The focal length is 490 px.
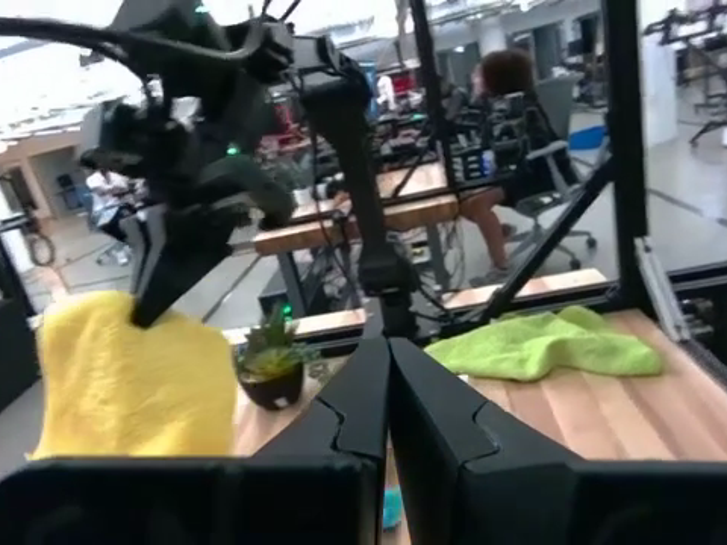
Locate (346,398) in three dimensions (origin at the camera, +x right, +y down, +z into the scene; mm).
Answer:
(-3, 19, 74)

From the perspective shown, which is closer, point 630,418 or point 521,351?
point 630,418

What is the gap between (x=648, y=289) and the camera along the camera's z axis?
0.748m

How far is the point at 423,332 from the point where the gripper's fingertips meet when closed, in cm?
71.8

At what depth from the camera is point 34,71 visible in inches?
174.63

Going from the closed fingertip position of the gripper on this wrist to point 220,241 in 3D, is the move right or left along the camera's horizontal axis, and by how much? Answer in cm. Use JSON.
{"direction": "left", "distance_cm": 10.9}

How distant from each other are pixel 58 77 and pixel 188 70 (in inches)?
211.32

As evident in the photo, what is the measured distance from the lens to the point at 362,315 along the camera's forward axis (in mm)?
958

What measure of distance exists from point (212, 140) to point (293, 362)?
1.472ft

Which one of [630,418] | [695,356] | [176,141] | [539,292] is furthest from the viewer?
[539,292]

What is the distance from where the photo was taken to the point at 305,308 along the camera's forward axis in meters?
2.102

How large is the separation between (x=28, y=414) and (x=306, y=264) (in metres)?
2.193

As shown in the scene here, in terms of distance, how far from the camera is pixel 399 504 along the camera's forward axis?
507mm

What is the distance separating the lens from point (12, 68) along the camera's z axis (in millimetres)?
4335

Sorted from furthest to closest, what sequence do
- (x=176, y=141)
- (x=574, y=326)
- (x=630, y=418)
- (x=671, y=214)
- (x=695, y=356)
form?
(x=671, y=214) → (x=574, y=326) → (x=695, y=356) → (x=630, y=418) → (x=176, y=141)

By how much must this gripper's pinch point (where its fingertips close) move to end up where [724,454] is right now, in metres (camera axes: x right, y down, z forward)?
(0.340, 0.156, 0.366)

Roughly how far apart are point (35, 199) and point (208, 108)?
17.088 ft

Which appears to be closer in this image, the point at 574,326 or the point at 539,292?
the point at 574,326

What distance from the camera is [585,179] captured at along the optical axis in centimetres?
73.1

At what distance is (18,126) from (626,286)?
209.67 inches

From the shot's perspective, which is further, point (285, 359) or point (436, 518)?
point (285, 359)

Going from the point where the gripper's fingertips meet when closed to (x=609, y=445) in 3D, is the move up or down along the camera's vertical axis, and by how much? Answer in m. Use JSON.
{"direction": "down", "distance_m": 0.163}

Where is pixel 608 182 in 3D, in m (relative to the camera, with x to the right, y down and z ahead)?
(0.354, -0.130, 0.718)

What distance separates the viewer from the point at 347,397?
74 mm

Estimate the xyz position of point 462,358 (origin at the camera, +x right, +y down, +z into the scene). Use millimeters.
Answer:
(144, 125, 719)

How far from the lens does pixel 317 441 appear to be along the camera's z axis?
0.201ft

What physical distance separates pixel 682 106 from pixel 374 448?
635.0cm
